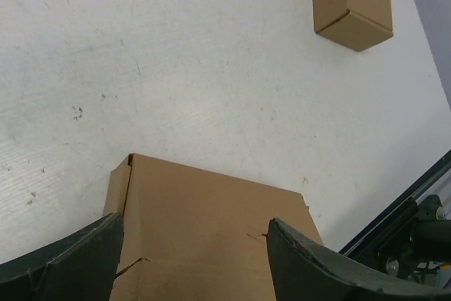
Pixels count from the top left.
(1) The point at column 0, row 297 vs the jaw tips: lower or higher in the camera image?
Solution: lower
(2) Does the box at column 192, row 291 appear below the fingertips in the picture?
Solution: yes
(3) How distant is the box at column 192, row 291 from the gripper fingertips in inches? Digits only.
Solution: 2.1
